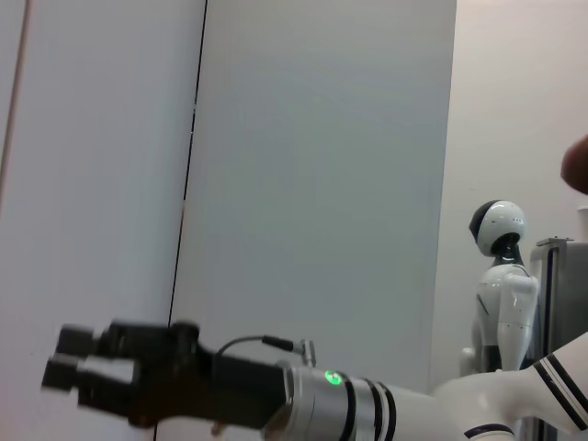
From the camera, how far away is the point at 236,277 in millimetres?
843

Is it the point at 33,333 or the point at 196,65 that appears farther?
the point at 196,65

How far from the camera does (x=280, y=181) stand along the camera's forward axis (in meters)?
0.84

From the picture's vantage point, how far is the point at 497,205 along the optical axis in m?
2.02

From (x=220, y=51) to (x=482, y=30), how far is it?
1.90 meters

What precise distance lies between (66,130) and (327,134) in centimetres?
38.7

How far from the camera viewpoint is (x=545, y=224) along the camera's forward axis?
230.3 centimetres

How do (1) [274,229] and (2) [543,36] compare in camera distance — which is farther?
(2) [543,36]

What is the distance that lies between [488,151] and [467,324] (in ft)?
2.42

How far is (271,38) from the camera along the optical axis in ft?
2.88

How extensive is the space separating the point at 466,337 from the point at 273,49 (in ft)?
5.95

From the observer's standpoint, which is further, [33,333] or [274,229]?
[274,229]

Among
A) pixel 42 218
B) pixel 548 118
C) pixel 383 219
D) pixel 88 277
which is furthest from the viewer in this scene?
pixel 548 118

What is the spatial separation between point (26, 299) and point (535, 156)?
87.81 inches

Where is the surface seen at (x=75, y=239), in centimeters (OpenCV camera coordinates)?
(-22.9, 1.8, 60.7)

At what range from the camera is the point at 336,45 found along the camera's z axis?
0.85 metres

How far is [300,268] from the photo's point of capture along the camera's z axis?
32.48 inches

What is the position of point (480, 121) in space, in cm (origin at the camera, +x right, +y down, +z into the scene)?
(81.7, -43.1, 240.0)

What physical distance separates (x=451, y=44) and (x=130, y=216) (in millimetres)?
517

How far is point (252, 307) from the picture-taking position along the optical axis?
0.83m

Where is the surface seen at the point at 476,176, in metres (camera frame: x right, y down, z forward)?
(0.799, -0.196, 2.389)

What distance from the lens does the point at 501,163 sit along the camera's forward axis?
7.767 feet

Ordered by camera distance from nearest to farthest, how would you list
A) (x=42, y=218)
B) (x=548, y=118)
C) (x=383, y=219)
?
(x=42, y=218) < (x=383, y=219) < (x=548, y=118)
